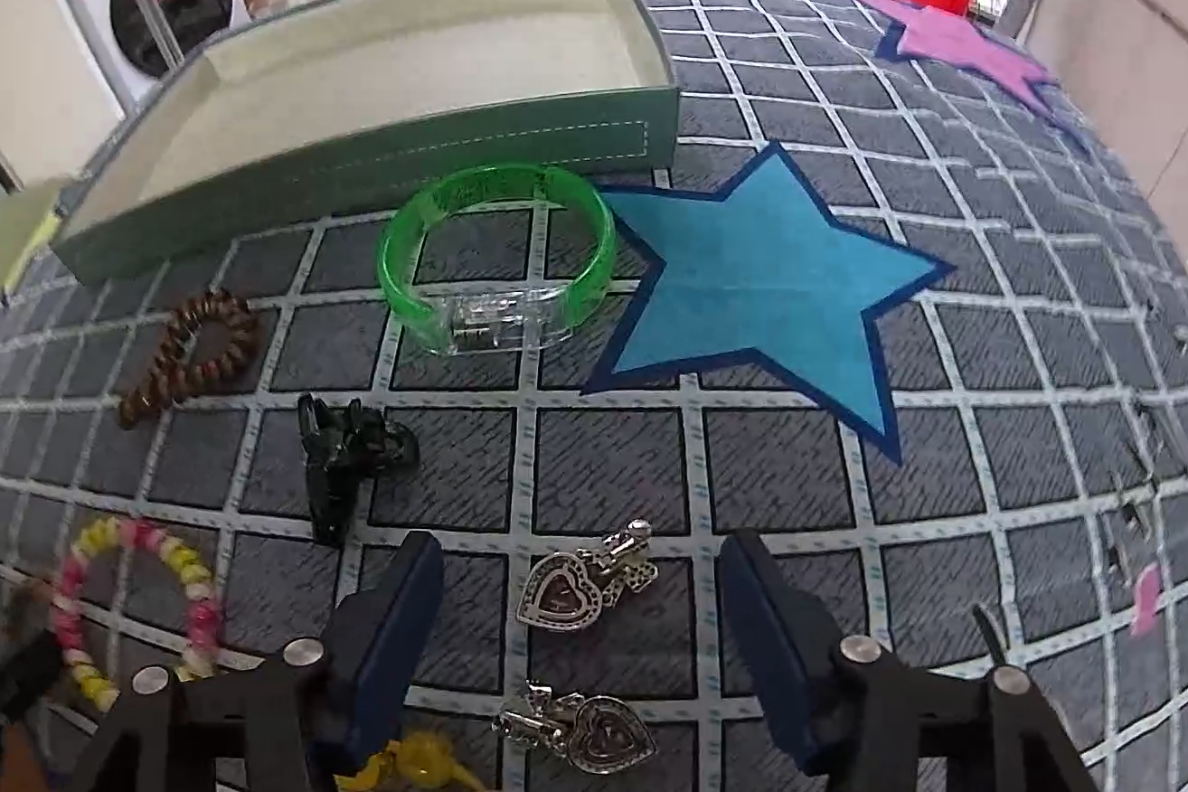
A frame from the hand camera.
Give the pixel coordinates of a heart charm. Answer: (562, 590)
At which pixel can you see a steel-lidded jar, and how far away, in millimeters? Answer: no steel-lidded jar visible
